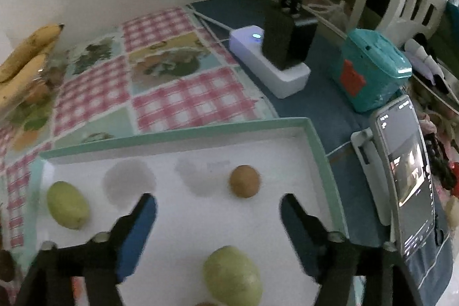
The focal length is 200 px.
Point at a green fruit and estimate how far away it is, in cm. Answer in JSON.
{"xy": [231, 275], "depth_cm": 11.1}
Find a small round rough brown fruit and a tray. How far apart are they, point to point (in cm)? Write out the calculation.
Small round rough brown fruit: pixel (244, 181), depth ≈ 15.7 cm
Tray: pixel (185, 167), depth ≈ 18.5 cm
Difference in the image plane ≈ 5.1 cm
Depth difference = 18.5 − 15.7 = 2.8 cm
Straight-line distance = √(difference in the image plane² + depth difference²) = √(5.1² + 2.8²) = 5.8 cm
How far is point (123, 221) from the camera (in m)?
0.081
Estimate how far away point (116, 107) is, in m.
0.216
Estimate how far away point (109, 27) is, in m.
0.330
